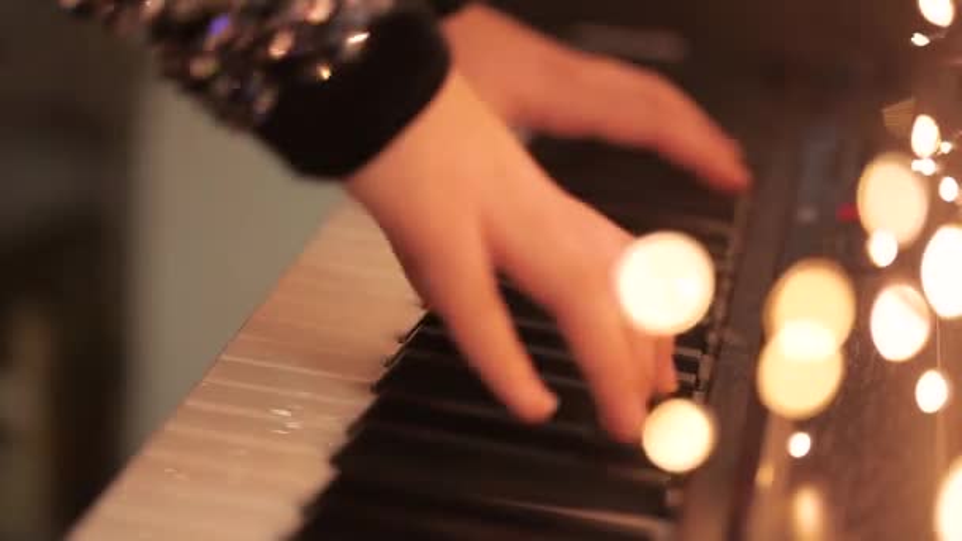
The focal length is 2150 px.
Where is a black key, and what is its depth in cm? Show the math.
Position in the image: (492, 470)
Edge pixels: (344, 448), (663, 499)
Span in pixels = √((663 − 344)² + (499 − 448)²) = 323 px
Real span ≈ 8.5 cm
Distance = focal length × real span / span in pixels = 2150 × 8.5 / 323 = 56.6 cm
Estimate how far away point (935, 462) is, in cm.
55.5
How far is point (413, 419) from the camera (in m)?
0.586
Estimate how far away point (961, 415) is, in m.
0.570
